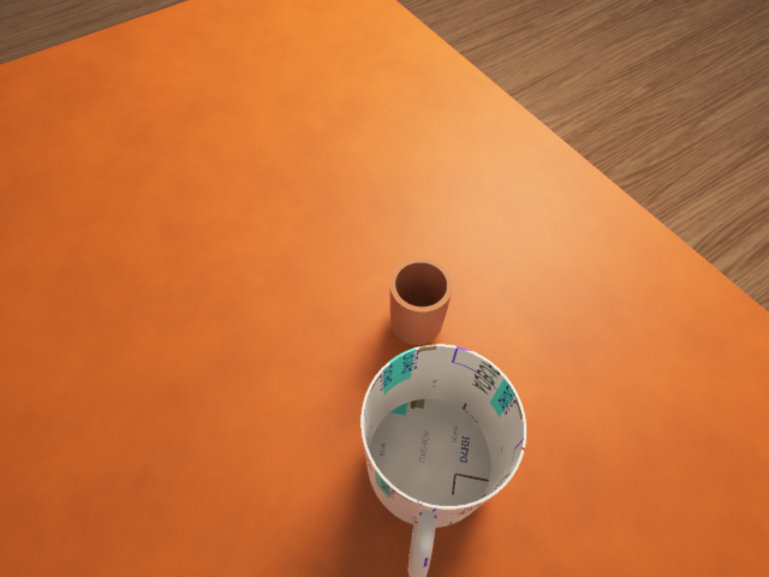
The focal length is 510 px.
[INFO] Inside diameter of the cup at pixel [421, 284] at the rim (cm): 3.9cm
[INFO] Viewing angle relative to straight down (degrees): 30°
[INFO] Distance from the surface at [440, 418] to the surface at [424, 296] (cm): 10.4cm
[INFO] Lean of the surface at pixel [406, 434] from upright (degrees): 90°
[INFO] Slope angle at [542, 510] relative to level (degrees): 0°
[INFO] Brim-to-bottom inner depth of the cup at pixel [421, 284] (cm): 5.9cm
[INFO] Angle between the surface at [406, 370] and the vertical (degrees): 0°
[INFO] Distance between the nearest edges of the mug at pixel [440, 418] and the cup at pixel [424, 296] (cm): 4.5cm
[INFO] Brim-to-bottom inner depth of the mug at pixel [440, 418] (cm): 10.1cm
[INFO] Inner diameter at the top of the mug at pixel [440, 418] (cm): 9.2cm
